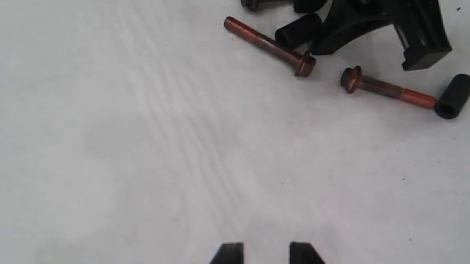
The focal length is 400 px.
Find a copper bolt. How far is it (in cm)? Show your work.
Pixel: (353, 80)
Opposite edges: (341, 77), (422, 93)
Apparent span = sqrt((422 - 341)^2 + (93 - 77)^2) = 83 px
Actual span ≈ 6.3 cm
Depth = focal length * actual span / apparent span = 400 * 6.3 / 83 = 30.4 cm
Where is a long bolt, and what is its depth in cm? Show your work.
Pixel: (302, 64)
Opposite edges: (234, 18), (311, 70)
Apparent span = sqrt((311 - 234)^2 + (70 - 18)^2) = 93 px
Actual span ≈ 6.9 cm
Depth = focal length * actual span / apparent span = 400 * 6.9 / 93 = 29.7 cm
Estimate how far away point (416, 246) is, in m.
0.265
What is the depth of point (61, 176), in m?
0.239
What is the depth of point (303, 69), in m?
0.289
